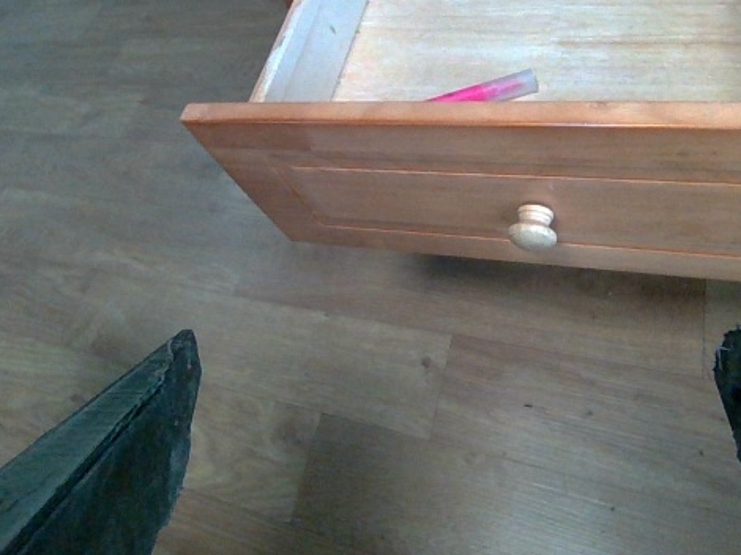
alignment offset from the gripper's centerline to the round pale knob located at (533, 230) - right: 62mm; down: 99mm
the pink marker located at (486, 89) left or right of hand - right
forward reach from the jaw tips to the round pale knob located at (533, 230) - 192mm
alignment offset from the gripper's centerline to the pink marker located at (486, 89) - right: 52mm; down: 70mm
